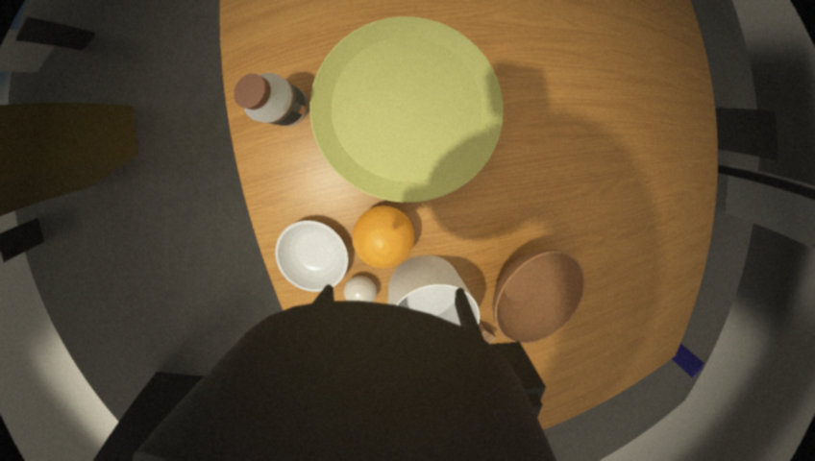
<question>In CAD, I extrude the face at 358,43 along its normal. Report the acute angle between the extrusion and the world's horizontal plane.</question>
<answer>56°</answer>
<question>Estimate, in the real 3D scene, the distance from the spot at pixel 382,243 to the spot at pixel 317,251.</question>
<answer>10.8 cm</answer>
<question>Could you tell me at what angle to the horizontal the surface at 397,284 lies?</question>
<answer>89°</answer>
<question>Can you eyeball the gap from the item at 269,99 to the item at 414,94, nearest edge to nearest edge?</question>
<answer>0.6 cm</answer>
